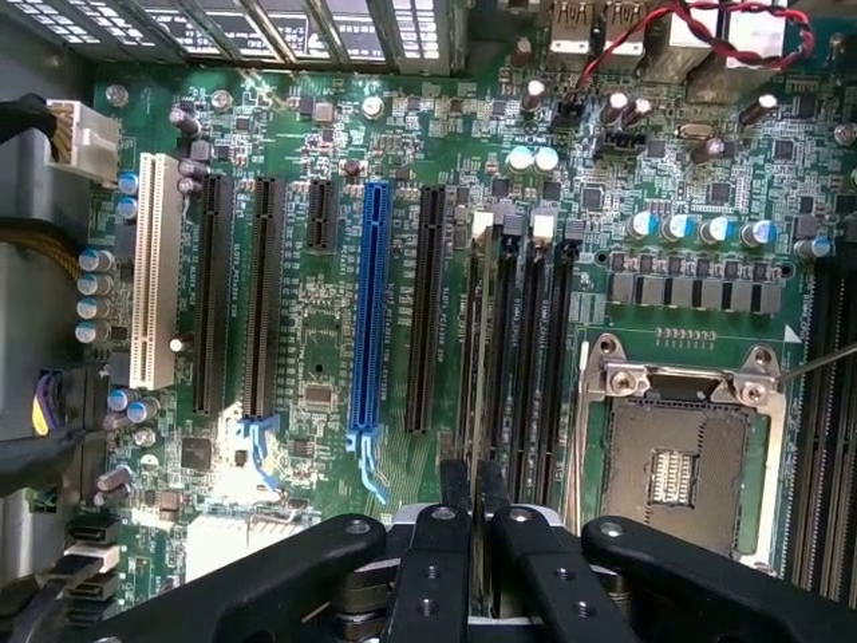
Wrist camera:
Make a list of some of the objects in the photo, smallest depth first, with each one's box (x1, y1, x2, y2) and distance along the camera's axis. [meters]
- white power connector: [46, 99, 121, 184], 0.183 m
- green motherboard: [95, 55, 857, 608], 0.183 m

